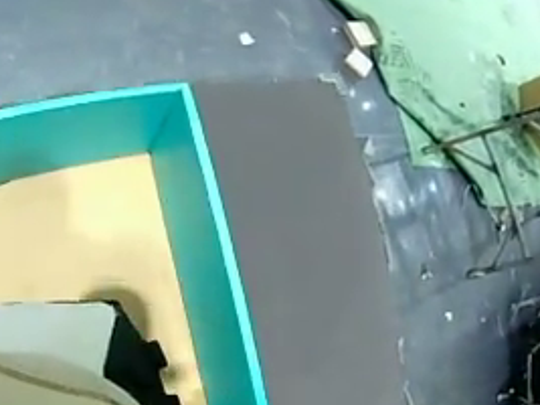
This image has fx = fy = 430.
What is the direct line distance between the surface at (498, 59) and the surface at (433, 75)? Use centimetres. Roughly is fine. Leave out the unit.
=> 88
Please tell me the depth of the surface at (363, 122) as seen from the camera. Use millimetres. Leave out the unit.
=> 1690
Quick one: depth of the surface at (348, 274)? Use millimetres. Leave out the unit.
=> 518
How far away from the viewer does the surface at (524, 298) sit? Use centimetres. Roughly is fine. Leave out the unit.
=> 199
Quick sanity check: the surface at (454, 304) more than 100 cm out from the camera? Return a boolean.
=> true
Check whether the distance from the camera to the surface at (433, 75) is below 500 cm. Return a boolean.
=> true
